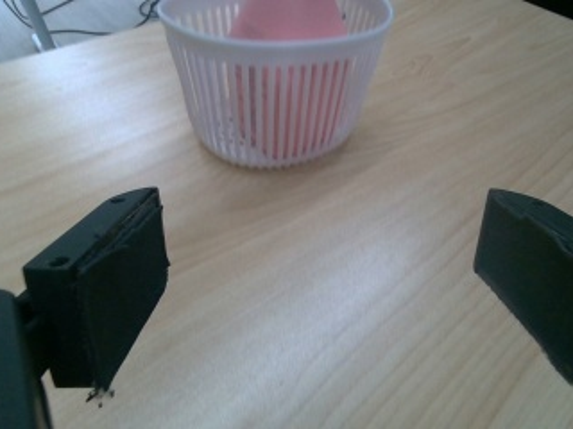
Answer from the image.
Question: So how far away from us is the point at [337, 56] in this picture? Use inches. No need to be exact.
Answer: Roughly 8 in.

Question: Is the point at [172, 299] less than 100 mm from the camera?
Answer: No.

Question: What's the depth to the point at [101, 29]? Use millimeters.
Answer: Roughly 1684 mm.

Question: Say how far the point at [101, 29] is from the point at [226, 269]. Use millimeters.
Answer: Roughly 1844 mm.

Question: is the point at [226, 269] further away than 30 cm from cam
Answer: No.

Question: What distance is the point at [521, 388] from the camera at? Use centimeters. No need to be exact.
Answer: Roughly 19 cm.

